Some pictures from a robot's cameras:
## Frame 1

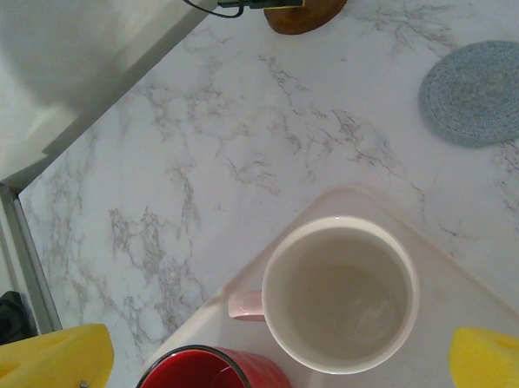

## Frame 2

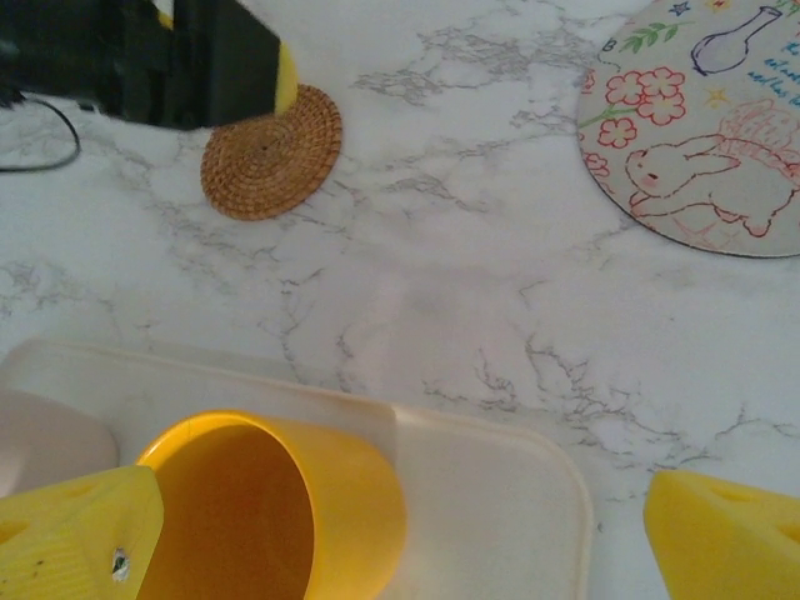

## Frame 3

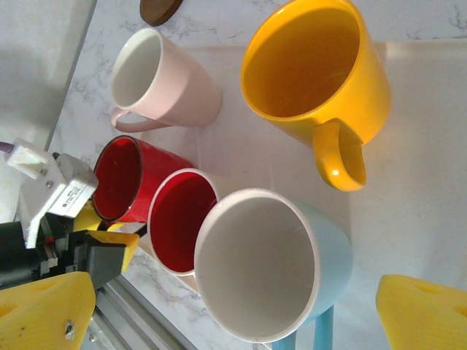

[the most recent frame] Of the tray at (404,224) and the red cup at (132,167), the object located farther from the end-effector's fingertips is the red cup.
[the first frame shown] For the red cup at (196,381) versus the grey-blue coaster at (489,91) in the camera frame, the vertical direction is down.
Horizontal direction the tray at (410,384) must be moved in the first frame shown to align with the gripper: left.
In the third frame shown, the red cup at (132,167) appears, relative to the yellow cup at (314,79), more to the left.
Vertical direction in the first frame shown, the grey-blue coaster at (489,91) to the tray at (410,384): down.
